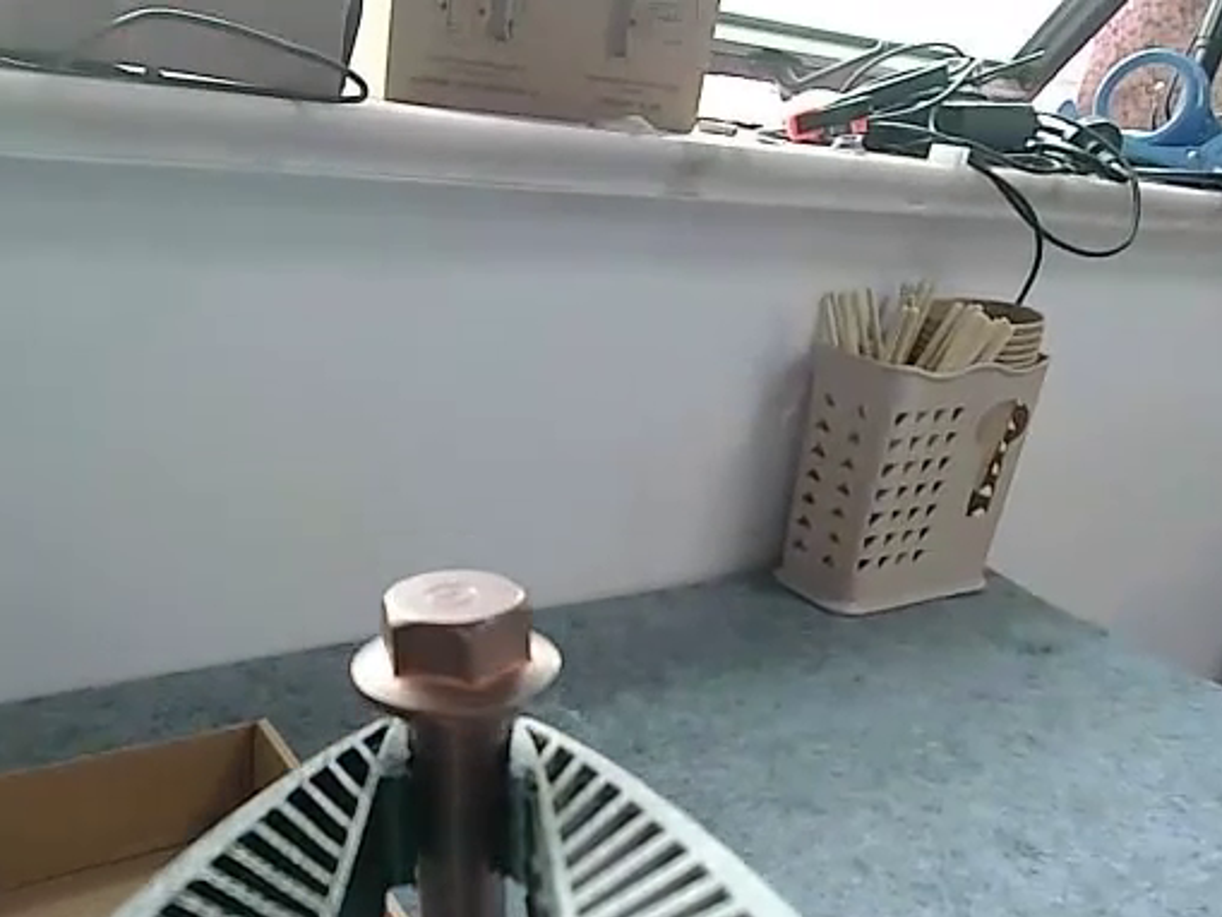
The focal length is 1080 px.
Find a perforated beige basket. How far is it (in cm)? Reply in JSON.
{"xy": [908, 462], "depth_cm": 65.2}
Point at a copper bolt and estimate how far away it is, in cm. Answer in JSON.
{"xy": [459, 658], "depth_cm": 10.7}
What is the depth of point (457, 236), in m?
0.519
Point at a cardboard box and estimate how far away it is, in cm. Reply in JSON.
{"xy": [524, 58], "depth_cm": 53.1}
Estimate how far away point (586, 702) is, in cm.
55.3
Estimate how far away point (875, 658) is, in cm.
63.1
